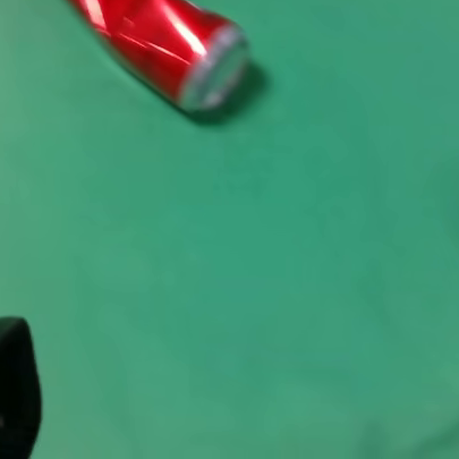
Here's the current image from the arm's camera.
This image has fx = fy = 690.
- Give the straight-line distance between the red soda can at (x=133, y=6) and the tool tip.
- 0.274 meters
